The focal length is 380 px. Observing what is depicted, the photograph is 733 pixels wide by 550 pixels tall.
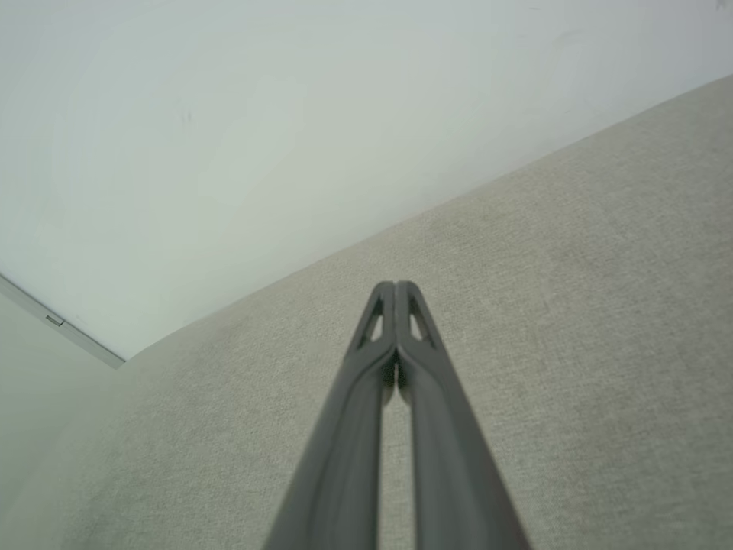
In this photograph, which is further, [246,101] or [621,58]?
[246,101]

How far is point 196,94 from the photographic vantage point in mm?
588

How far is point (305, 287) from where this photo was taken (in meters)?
0.47

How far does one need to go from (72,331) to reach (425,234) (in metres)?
1.01

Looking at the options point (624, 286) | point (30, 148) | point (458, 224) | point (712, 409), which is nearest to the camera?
point (712, 409)

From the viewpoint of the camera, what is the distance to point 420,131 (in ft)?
1.88

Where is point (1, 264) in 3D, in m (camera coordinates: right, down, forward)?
(-0.841, -0.024, 0.879)

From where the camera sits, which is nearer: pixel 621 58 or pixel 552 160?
pixel 552 160

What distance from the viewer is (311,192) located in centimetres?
66.1

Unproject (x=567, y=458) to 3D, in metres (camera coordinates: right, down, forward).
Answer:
(0.098, 0.089, 0.173)

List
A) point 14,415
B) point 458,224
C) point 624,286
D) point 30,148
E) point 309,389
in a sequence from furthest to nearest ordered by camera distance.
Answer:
point 14,415 → point 30,148 → point 458,224 → point 309,389 → point 624,286

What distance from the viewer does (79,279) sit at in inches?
34.41

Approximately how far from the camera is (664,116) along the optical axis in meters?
0.34

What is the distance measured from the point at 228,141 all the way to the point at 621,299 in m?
0.61

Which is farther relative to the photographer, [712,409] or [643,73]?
[643,73]

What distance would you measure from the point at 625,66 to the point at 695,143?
11.21 inches

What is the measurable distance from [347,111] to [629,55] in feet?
1.32

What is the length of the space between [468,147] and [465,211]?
0.23m

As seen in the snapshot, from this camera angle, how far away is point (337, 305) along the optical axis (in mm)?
390

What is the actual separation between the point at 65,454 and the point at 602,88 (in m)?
0.90

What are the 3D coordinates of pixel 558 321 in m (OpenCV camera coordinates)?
(0.120, 0.029, 0.225)

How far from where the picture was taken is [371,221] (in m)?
0.68

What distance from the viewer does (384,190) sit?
25.21 inches
